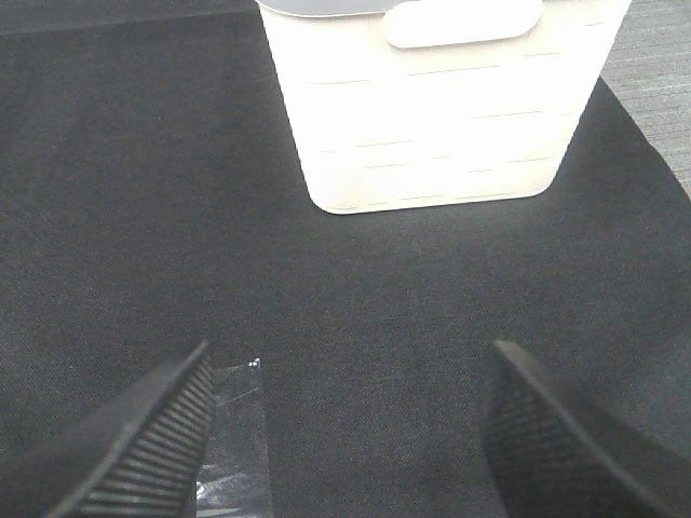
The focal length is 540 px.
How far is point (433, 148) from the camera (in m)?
0.403
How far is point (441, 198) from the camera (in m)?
0.455
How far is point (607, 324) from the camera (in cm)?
38.9
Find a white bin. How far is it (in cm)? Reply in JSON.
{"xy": [431, 109], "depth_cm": 37.0}
